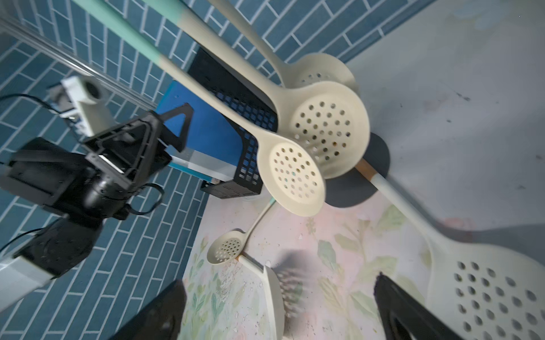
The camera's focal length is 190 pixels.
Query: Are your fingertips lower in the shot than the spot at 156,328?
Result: No
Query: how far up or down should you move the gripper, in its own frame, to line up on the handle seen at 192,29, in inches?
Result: Up by 4.7 in
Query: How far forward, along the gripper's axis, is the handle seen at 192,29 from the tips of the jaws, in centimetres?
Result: 13.4 cm
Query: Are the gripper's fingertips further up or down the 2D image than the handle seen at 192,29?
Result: Down
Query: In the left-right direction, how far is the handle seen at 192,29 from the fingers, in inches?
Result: Left by 2.8 in
